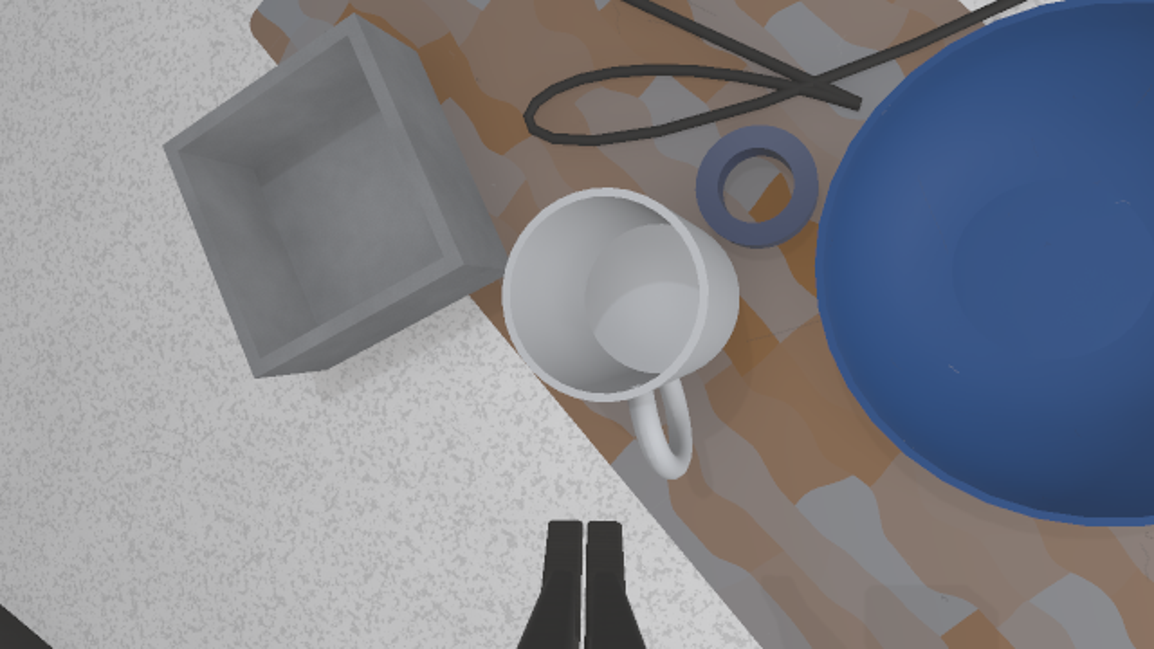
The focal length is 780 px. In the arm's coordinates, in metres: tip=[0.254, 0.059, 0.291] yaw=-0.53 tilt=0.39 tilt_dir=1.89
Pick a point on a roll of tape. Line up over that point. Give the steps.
Roll of tape: pixel (743, 150)
Where the gripper would land: (739, 394)
Error right in the picture: about 0.000 m
Error up in the picture: about 0.107 m
Picture right, in the arm's axes = (cos(yaw), sin(yaw)) = (cos(-0.53), sin(-0.53)) = (0.863, -0.506)
Picture up, in the arm's axes = (-sin(yaw), cos(yaw)) = (0.506, 0.863)
Move = error right * picture right + error up * picture up = 0.000 * (0.863, -0.506) + 0.107 * (0.506, 0.863) = (0.054, 0.092) m
Target = tip + move = (0.254, 0.059) + (0.054, 0.092) = (0.308, 0.151) m
Length of the move = sqrt(0.054^2 + 0.092^2) = 0.107 m
Lined up before the move (within 0.02 m)? 0.107 >= 0.02, so no
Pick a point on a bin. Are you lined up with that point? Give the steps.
Bin: pixel (334, 202)
Where the gripper would land: (739, 394)
Error right in the picture: about -0.215 m
Error up in the picture: about 0.090 m
Picture right, in the arm's axes = (cos(yaw), sin(yaw)) = (cos(-0.53), sin(-0.53)) = (0.863, -0.506)
Picture up, in the arm's axes = (-sin(yaw), cos(yaw)) = (0.506, 0.863)
Move = error right * picture right + error up * picture up = -0.215 * (0.863, -0.506) + 0.090 * (0.506, 0.863) = (-0.140, 0.186) m
Target = tip + move = (0.254, 0.059) + (-0.140, 0.186) = (0.114, 0.245) m
Length of the move = sqrt((-0.140)^2 + 0.186^2) = 0.233 m
Lined up (within 0.02 m)? 0.233 >= 0.02, so no
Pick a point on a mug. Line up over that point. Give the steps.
Mug: pixel (621, 309)
Where the gripper would land: (739, 394)
Error right in the picture: about -0.055 m
Error up in the picture: about 0.037 m
Picture right, in the arm's axes = (cos(yaw), sin(yaw)) = (cos(-0.53), sin(-0.53)) = (0.863, -0.506)
Picture up, in the arm's axes = (-sin(yaw), cos(yaw)) = (0.506, 0.863)
Move = error right * picture right + error up * picture up = -0.055 * (0.863, -0.506) + 0.037 * (0.506, 0.863) = (-0.029, 0.060) m
Target = tip + move = (0.254, 0.059) + (-0.029, 0.060) = (0.225, 0.119) m
Length of the move = sqrt((-0.029)^2 + 0.060^2) = 0.067 m
Lined up before the move (within 0.02 m)? 0.067 >= 0.02, so no
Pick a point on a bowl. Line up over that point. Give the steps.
Bowl: pixel (1008, 264)
Where the gripper would land: (739, 394)
Error right in the picture: about 0.106 m
Error up in the picture: about 0.060 m
Picture right, in the arm's axes = (cos(yaw), sin(yaw)) = (cos(-0.53), sin(-0.53)) = (0.863, -0.506)
Picture up, in the arm's axes = (-sin(yaw), cos(yaw)) = (0.506, 0.863)
Move = error right * picture right + error up * picture up = 0.106 * (0.863, -0.506) + 0.060 * (0.506, 0.863) = (0.122, -0.002) m
Target = tip + move = (0.254, 0.059) + (0.122, -0.002) = (0.376, 0.057) m
Length of the move = sqrt(0.122^2 + (-0.002)^2) = 0.122 m
Lined up before the move (within 0.02 m)? 0.122 >= 0.02, so no
